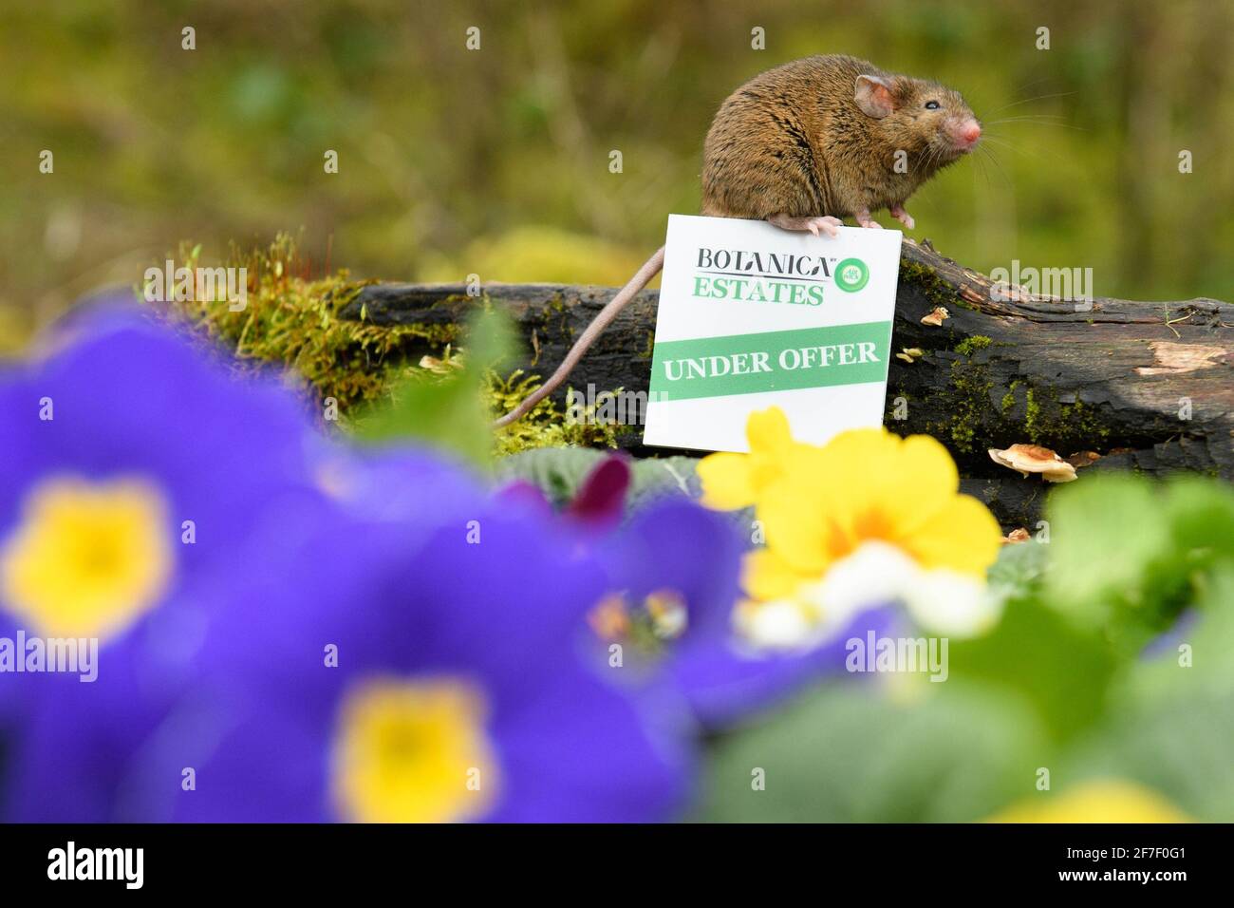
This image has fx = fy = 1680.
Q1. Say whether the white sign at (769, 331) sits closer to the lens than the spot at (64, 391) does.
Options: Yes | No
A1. No

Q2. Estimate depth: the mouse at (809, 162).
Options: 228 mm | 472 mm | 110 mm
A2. 472 mm

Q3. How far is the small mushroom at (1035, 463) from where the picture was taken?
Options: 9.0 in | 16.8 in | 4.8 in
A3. 16.8 in

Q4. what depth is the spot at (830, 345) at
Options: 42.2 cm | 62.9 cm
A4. 42.2 cm

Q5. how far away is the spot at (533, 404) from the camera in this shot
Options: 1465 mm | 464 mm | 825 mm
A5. 464 mm

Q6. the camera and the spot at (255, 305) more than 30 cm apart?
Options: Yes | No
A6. Yes

